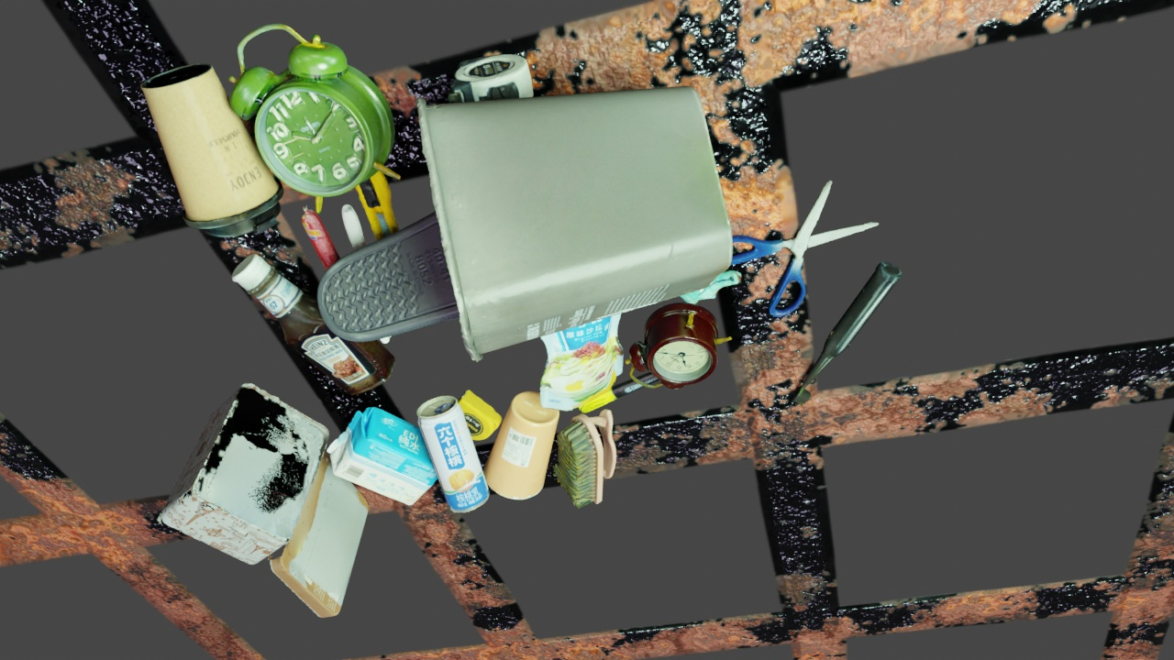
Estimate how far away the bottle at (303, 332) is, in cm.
92.0
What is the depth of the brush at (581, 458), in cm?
103.8
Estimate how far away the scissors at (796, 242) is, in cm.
85.7
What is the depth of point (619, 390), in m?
0.989
